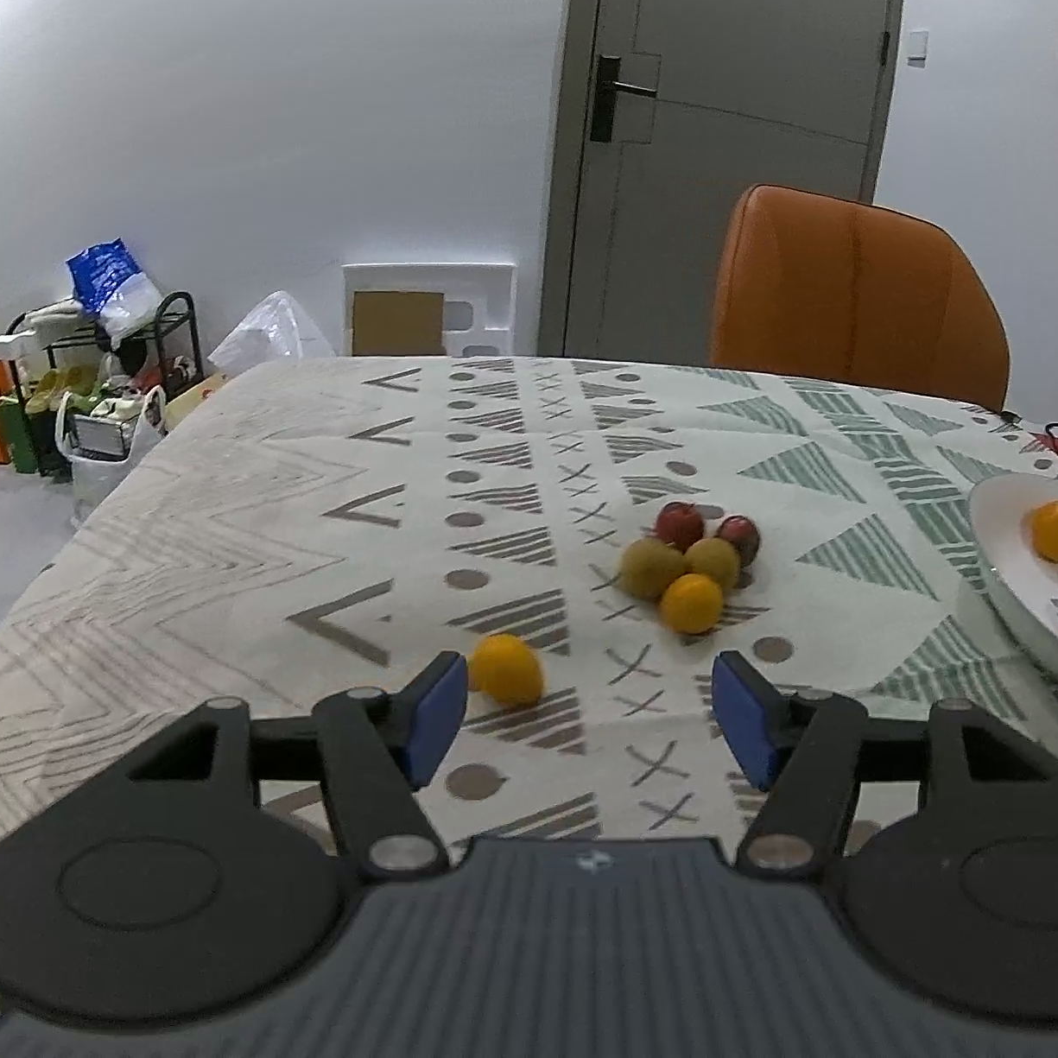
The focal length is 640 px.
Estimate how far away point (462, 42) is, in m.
1.258
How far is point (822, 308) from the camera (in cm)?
75.5
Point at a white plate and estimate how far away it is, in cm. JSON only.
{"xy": [996, 574], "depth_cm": 25.8}
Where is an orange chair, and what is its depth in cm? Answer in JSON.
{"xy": [853, 299], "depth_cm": 77.7}
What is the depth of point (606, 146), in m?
1.444
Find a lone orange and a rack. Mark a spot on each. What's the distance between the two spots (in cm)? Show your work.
Lone orange: pixel (507, 668), depth ≈ 22.1 cm
Rack: pixel (179, 313), depth ≈ 148.8 cm
Difference in the image plane ≈ 130.3 cm
Depth difference = 148.8 − 22.1 = 126.7 cm
Straight-line distance = √(difference in the image plane² + depth difference²) = √(130.3² + 126.7²) = 181.7 cm
